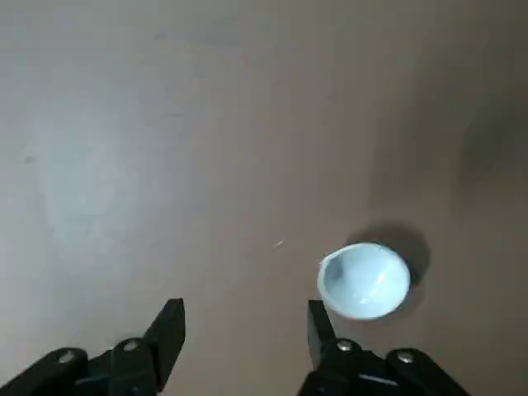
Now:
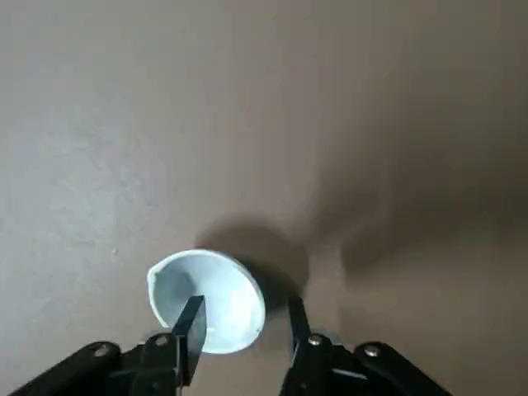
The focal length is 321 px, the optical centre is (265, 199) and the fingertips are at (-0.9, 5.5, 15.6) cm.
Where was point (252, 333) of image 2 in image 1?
[398, 300]
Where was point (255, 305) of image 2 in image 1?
[401, 279]
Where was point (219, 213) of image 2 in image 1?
[368, 220]
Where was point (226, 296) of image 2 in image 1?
[377, 275]
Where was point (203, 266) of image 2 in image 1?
[361, 254]
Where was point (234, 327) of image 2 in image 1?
[384, 296]
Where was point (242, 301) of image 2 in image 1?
[390, 277]
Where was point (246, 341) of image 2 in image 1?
[392, 307]
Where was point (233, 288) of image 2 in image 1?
[383, 268]
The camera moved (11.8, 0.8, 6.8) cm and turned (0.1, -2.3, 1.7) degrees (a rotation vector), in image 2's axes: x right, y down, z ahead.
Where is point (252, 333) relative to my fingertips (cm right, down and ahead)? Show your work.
In image 1: (398, 300)
Lens distortion: small
With the camera's turn undone = (398, 300) rotated by (-0.1, 2.3, -1.7) degrees = (416, 298)
Parallax in x = 416 - 252 = 164 px
Pixels from centre = 416 - 265 = 151 px
Depth = (focal length · move right - pixels from centre · move ahead) / parallax = (321 · 11.8 - 151 · 6.8) / 164 = (3787.8 - 1026.8) / 164 = 2761 / 164 = 16.8 cm
Right of the camera = (x - centre x) · depth / focal length = (252 - 265) · 16.8 / 321 = -0.7 cm
Down from the camera = (y - centre y) · depth / focal length = (333 - 199) · 16.8 / 321 = 7.0 cm
Offset = (right, down, depth) - fingertips = (-0.7, 7.0, 16.8) - (-0.9, 5.5, 15.6) = (0.2, 1.5, 1.2) cm
Between the fingers? maybe
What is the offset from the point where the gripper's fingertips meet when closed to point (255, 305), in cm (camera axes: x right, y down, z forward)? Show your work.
In image 1: (401, 279)
Lens distortion: small
With the camera's turn undone = (401, 279) rotated by (-0.1, 2.3, -1.7) degrees = (419, 277)
Parallax in x = 419 - 255 = 164 px
Pixels from centre = 419 - 265 = 154 px
Depth = (focal length · move right - pixels from centre · move ahead) / parallax = (321 · 11.8 - 154 · 6.8) / 164 = (3787.8 - 1047.2) / 164 = 2740.6 / 164 = 16.7 cm
Right of the camera = (x - centre x) · depth / focal length = (255 - 265) · 16.7 / 321 = -0.5 cm
Down from the camera = (y - centre y) · depth / focal length = (305 - 199) · 16.7 / 321 = 5.5 cm
Offset = (right, down, depth) - fingertips = (-0.5, 5.5, 16.7) - (-0.9, 5.5, 15.6) = (0.4, 0.0, 1.1) cm
Between the fingers? maybe
